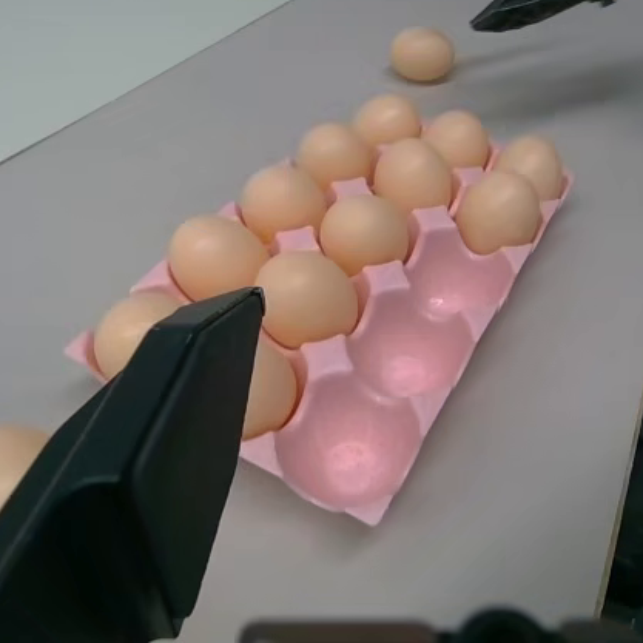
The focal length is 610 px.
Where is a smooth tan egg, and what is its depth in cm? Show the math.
Position in the image: (364, 227)
Edges: (321, 245), (405, 219)
Size in the image = sqrt((405 - 321)^2 + (245 - 219)^2) = 88 px
True size: about 3.9 cm
Distance = focal length * true size / size in the image = 610 * 3.9 / 88 = 27.0 cm
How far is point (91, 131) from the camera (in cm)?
36.5
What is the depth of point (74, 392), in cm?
23.7
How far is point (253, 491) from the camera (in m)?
0.209
